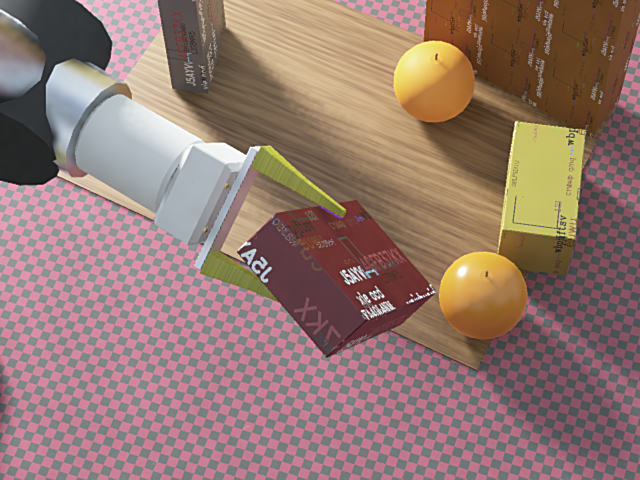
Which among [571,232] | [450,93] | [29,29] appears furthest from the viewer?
[450,93]

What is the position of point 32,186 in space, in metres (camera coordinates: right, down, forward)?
(-0.281, -0.052, 1.491)

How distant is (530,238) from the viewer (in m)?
1.383

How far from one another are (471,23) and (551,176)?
0.185 m

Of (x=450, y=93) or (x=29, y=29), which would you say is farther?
(x=450, y=93)

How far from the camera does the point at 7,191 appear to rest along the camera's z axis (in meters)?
1.489

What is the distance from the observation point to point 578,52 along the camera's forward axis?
141.7cm

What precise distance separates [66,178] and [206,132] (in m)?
0.145

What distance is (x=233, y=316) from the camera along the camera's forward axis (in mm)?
1416

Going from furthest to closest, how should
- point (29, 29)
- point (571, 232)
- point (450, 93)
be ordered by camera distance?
point (450, 93) → point (571, 232) → point (29, 29)

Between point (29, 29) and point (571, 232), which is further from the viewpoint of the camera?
point (571, 232)

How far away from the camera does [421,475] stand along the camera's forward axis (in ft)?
4.379

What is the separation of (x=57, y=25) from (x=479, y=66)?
584 millimetres

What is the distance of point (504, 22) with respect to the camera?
4.766 ft

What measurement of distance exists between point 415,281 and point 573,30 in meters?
0.438

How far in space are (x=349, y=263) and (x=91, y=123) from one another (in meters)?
0.207

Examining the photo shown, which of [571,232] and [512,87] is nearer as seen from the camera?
[571,232]

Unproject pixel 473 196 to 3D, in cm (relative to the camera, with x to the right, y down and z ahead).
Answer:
(14.9, -4.2, 147.5)

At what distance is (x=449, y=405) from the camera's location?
1368mm

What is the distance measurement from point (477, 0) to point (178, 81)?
0.310 metres

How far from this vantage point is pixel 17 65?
3.324 feet

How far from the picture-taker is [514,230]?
1.377 meters

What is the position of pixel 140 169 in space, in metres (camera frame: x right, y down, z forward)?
(-0.121, -0.048, 1.028)
